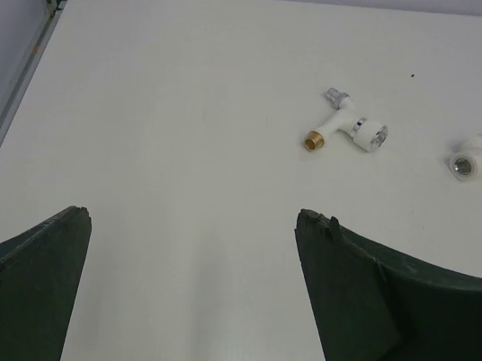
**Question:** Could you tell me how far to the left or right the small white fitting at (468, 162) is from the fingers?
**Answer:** 33.7 cm to the right, more or less.

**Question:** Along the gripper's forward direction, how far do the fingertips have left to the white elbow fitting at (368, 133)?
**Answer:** About 23.9 cm along the axis.

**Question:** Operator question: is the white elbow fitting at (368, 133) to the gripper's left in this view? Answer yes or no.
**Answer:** no

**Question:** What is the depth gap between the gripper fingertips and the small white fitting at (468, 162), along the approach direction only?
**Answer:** Approx. 20.2 cm.

